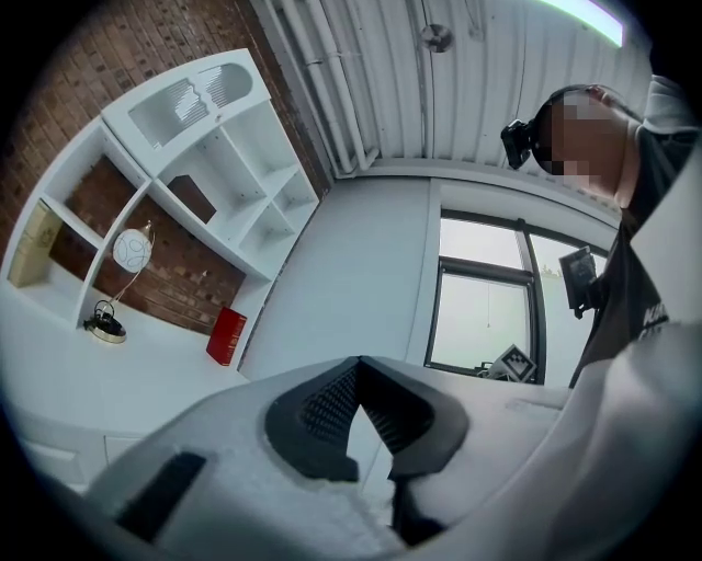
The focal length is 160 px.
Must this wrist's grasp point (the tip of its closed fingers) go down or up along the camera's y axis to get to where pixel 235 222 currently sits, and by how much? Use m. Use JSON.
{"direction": "up", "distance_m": 0.324}

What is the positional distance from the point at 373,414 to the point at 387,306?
0.92 metres

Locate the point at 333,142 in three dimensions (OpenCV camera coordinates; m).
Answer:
(-0.183, -1.201, 1.232)

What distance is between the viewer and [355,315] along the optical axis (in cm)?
100.8

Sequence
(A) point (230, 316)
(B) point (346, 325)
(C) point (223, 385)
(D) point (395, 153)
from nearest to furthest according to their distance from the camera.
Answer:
(C) point (223, 385)
(A) point (230, 316)
(B) point (346, 325)
(D) point (395, 153)

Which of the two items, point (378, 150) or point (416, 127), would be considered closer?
point (416, 127)

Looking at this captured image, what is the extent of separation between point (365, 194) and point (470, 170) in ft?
3.48

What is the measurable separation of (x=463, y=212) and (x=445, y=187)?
371mm

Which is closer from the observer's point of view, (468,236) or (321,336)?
(321,336)

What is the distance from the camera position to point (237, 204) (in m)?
0.78

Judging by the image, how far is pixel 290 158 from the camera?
2.672ft

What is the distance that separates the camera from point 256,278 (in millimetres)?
906

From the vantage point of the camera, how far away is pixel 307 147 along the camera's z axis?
1260 millimetres

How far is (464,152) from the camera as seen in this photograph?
124.8cm

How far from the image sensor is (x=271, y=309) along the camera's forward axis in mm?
1175

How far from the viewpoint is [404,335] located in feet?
2.90

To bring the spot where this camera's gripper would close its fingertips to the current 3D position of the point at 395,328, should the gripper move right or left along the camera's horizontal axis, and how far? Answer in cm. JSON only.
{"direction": "right", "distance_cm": 22.5}

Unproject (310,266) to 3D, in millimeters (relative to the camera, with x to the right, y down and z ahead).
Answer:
(-341, -88, 1275)

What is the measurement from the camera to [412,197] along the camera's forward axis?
1.39m

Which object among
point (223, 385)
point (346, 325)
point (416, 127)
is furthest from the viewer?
point (416, 127)

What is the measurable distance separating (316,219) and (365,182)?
0.70m

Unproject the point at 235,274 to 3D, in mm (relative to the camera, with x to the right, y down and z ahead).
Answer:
(-756, -22, 924)

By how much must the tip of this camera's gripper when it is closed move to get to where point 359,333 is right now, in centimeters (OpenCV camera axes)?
(1.9, 27.5, 83.8)

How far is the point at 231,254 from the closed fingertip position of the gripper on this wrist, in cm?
81.3

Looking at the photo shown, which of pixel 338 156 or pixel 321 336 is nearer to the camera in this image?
pixel 321 336

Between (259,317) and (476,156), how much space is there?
2450 millimetres

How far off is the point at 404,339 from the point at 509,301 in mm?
994
